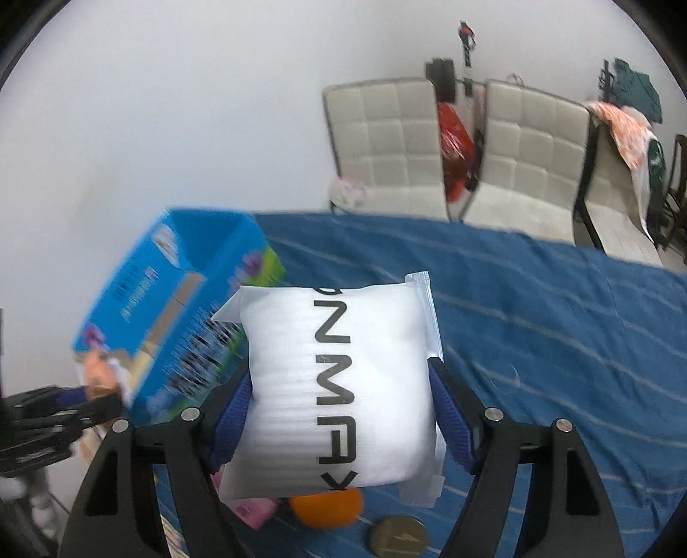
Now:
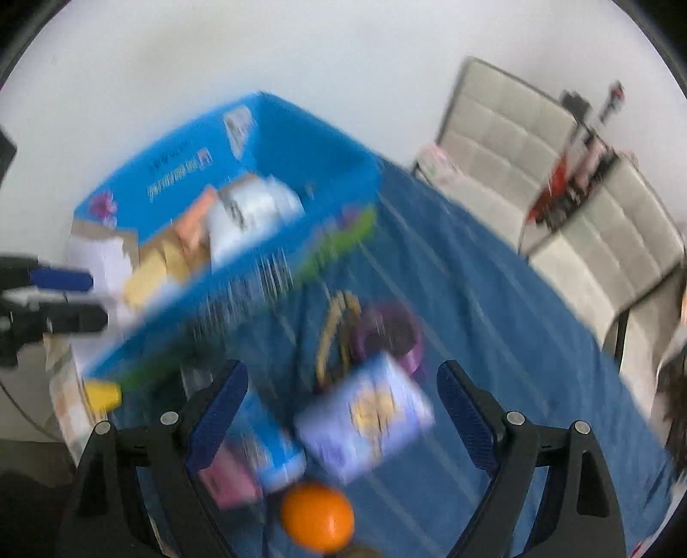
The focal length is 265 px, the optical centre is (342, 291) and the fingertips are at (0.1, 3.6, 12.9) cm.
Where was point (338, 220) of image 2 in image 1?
[244, 269]
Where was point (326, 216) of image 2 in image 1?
[235, 271]
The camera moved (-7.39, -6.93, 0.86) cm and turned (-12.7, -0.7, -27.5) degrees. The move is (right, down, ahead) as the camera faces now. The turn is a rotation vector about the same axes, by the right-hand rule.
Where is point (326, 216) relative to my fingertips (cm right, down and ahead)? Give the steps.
Same point in image 1: (235, 271)
Lens distortion: too large to triangulate
Depth by eye ≈ 25.3 cm
Right of the camera = (x - centre x) × depth / focal length = (326 - 342) × 25.3 / 265 = -1.5 cm
Down from the camera = (y - centre y) × depth / focal length = (216 - 291) × 25.3 / 265 = -7.2 cm
From the fingertips = (right, down, depth) - fingertips = (-1.5, -7.2, 25.3) - (0.1, 3.6, 12.9) = (-1.6, -10.8, 12.4) cm
Would the fingertips close on that exact spot? no
